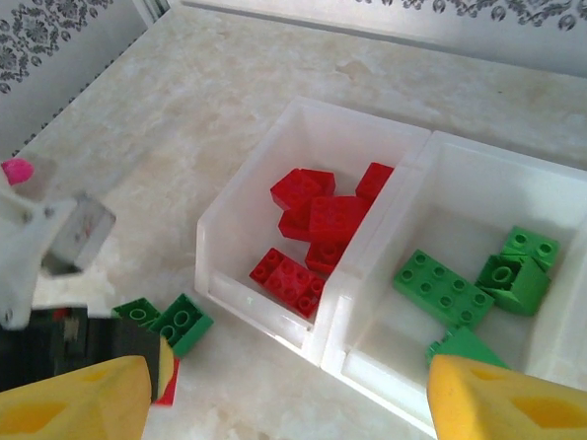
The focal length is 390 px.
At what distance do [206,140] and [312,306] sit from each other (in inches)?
9.80

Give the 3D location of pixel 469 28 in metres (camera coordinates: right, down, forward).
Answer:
(0.185, -0.202, 0.413)

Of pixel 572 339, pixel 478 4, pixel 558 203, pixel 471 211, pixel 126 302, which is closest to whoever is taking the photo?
pixel 572 339

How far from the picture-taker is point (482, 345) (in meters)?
0.243

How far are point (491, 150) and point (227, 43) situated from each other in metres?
0.411

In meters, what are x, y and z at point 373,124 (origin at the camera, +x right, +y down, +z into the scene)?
(0.061, -0.073, 0.300)

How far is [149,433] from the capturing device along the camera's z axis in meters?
0.293

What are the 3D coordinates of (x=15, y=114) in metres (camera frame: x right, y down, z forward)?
(-0.413, -0.156, 0.567)

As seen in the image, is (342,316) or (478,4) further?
(478,4)

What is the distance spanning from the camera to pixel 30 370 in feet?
0.561

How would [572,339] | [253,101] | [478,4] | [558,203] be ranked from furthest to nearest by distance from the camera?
1. [253,101]
2. [478,4]
3. [558,203]
4. [572,339]

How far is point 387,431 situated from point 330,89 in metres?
0.348

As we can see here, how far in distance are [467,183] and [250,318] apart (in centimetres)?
18.7

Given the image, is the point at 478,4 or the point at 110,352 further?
the point at 478,4

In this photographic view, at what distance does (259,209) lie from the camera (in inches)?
13.33

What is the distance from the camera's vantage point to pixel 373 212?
259 millimetres

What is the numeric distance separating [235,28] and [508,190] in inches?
17.74

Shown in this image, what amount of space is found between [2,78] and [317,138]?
49.1cm

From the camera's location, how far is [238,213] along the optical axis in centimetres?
31.2

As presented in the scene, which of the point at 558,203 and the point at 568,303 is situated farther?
the point at 558,203

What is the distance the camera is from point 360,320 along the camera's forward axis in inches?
10.38

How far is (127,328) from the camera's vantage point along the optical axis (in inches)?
8.09

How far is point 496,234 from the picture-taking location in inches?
11.89
